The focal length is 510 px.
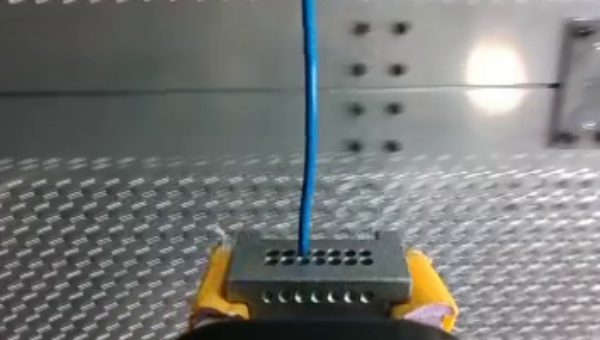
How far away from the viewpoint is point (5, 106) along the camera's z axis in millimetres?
414

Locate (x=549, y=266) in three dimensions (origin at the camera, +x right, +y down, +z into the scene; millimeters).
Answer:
(218, 84, 440)

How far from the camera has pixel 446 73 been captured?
404mm

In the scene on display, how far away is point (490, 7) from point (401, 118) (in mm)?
105

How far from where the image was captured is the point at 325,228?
0.434 meters

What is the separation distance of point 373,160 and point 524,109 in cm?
12.7

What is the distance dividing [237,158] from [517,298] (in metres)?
0.275

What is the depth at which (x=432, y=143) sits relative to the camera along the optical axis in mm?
417

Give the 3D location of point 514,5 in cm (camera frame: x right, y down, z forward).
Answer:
(16.3, -12.4, 39.2)

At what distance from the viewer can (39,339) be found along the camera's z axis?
45.8 cm

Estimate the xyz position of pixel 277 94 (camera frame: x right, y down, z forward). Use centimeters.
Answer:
(-1.7, -6.0, 40.9)

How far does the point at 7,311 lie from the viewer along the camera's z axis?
0.452m

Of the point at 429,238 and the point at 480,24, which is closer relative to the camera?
the point at 480,24

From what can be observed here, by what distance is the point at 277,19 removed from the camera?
39.7 cm

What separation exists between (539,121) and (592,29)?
7.7 cm

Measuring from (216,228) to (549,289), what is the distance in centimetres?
29.7

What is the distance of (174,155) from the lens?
421 millimetres

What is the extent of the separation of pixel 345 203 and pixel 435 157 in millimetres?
83

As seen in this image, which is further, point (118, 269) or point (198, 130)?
point (118, 269)

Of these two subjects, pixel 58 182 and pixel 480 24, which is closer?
pixel 480 24

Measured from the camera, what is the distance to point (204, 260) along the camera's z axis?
17.39 inches
